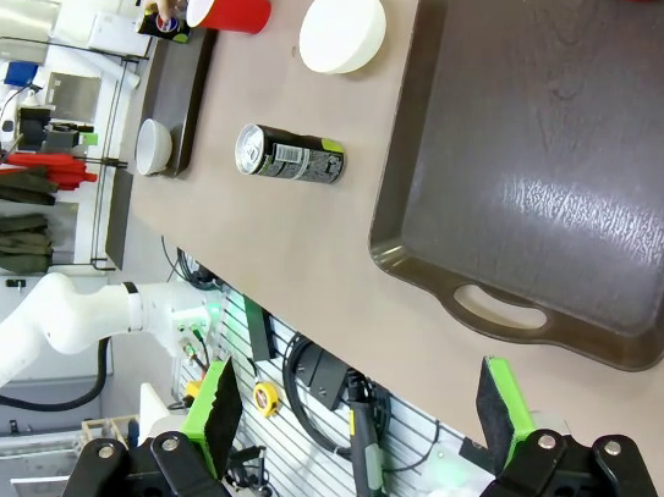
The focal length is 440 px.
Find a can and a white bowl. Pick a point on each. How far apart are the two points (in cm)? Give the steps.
Can: pixel (274, 153), depth ~ 42.8 cm
White bowl: pixel (344, 25), depth ~ 43.5 cm
Difference in the image plane ~ 15.9 cm
Depth difference = 43.5 - 42.8 = 0.7 cm
Straight-line distance = sqrt(difference in the image plane**2 + depth difference**2) = sqrt(15.9**2 + 0.7**2) = 15.9 cm
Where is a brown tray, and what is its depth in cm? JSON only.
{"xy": [550, 160], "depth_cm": 32.8}
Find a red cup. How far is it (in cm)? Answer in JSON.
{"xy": [221, 4], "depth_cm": 56.0}
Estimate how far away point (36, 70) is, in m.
3.128
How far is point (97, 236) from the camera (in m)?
4.136
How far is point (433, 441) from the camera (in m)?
0.578
